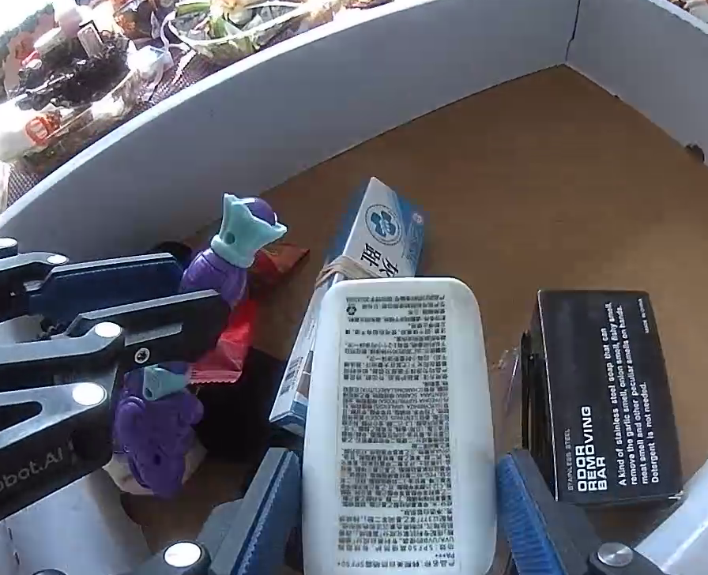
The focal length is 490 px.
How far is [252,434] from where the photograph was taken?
200 millimetres

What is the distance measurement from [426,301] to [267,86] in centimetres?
18.8

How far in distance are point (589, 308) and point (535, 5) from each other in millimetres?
253

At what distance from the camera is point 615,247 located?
0.854ft

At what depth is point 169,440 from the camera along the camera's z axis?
0.17 m

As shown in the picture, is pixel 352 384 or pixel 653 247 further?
pixel 653 247

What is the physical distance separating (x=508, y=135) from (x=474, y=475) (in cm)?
27.5

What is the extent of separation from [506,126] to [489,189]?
0.07m

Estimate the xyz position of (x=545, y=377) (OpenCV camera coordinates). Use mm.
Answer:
(82, 38, 194)

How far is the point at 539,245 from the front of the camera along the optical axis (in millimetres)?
269

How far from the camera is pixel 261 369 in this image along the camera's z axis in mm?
215

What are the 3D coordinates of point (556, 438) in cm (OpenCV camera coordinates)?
(8.1, 6.0, 17.5)

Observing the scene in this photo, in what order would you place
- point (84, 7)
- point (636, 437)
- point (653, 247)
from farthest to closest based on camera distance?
point (84, 7) > point (653, 247) > point (636, 437)

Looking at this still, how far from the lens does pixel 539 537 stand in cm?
7.8

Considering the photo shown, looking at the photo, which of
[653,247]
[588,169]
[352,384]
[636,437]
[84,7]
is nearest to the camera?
[352,384]

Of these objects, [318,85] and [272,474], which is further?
[318,85]

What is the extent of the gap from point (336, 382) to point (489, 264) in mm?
162

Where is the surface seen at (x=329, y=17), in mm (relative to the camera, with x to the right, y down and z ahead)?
(-37, -350, 561)

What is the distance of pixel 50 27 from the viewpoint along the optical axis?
80.9 centimetres

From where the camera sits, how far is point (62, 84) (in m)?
0.51

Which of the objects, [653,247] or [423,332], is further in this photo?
[653,247]

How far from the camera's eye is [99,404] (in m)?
0.10

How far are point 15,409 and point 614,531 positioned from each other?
0.23 metres
